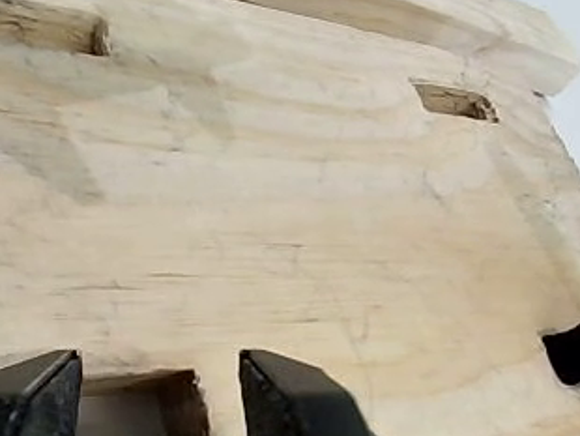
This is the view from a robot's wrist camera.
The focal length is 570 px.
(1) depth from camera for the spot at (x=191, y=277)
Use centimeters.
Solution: 11.8 cm
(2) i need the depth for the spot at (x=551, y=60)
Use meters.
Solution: 0.295 m
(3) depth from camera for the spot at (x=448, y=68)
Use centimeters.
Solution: 23.2 cm
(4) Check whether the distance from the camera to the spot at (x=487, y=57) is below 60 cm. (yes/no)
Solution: Yes
